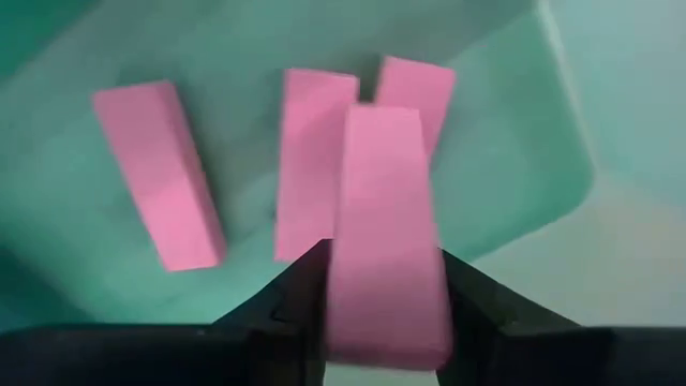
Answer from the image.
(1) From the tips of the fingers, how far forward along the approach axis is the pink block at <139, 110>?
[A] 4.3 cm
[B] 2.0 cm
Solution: B
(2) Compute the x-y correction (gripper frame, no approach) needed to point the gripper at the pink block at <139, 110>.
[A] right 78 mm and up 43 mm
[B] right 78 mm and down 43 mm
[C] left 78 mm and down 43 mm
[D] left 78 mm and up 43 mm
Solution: D
